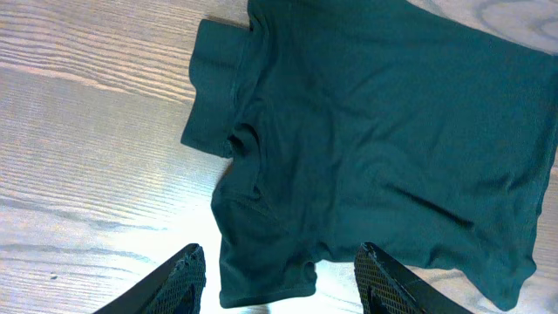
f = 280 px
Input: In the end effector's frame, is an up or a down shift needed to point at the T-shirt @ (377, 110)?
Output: Down.
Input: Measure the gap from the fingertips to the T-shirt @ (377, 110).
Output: 0.398 m.
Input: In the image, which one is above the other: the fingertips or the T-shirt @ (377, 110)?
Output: The T-shirt @ (377, 110).
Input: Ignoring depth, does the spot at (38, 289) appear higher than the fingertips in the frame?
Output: No.
